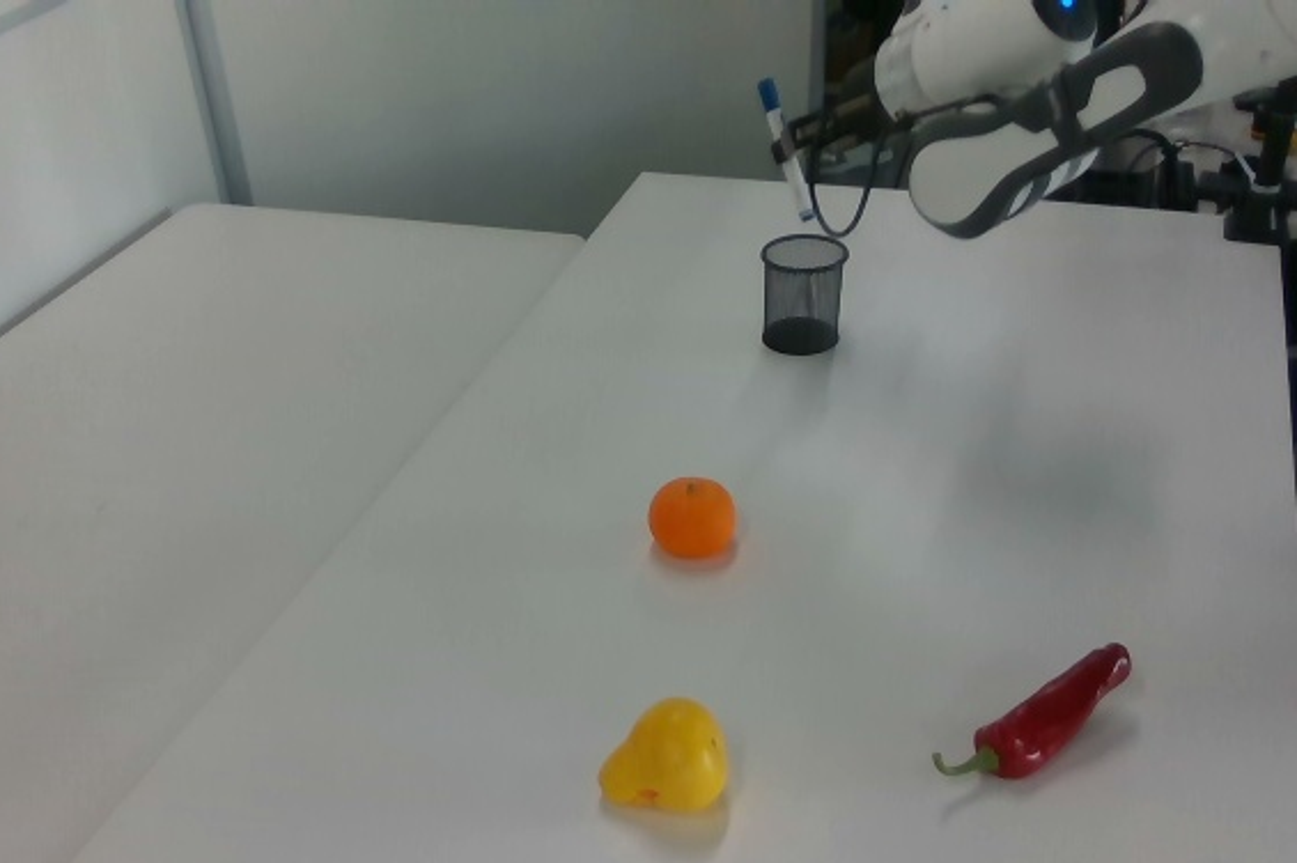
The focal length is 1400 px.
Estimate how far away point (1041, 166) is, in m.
1.067
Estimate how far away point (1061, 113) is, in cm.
103.6
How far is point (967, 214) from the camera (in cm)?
112.3
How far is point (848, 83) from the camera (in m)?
1.277
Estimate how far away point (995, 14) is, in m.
1.115
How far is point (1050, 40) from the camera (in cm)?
109.7
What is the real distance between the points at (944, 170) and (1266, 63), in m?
0.238
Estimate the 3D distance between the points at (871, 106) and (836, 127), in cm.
4.8
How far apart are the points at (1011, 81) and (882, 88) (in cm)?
12.1
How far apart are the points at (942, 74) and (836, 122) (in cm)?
13.5
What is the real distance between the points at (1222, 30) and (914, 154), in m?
0.249
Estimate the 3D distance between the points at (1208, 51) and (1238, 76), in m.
0.029
